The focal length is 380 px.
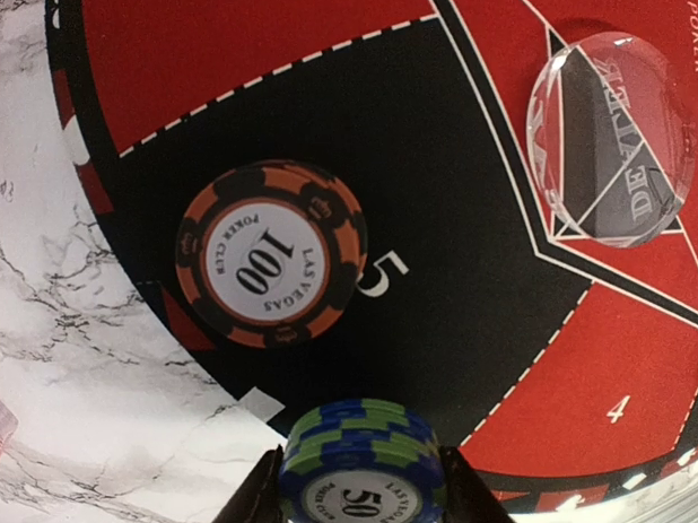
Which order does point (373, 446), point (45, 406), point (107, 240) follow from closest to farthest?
point (373, 446) → point (107, 240) → point (45, 406)

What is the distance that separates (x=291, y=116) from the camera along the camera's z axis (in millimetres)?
86

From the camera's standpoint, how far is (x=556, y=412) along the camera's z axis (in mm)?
115

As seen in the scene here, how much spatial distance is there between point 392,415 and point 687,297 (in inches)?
4.80

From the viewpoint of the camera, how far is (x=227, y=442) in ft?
0.38

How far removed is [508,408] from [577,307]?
4.0cm

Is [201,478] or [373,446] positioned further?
[201,478]

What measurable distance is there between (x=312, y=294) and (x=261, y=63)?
0.06 meters

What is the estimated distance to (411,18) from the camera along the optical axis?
3.12 inches

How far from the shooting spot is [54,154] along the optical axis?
0.09 meters

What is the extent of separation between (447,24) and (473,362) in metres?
0.09

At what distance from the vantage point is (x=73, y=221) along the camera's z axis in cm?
9.3

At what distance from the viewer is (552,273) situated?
99mm

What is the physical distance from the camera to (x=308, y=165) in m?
0.09

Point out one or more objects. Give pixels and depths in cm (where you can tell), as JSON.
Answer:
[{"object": "clear dealer button", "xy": [612, 137]}, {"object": "marble tabletop", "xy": [92, 363], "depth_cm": 10.7}, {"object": "round mat", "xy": [464, 250], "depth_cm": 9.7}]

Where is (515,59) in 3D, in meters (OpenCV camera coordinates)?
(0.042, -0.052, 0.082)

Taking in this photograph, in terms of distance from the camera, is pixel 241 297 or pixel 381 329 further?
pixel 381 329

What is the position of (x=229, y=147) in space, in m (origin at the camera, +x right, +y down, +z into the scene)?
(-0.029, -0.028, 0.087)
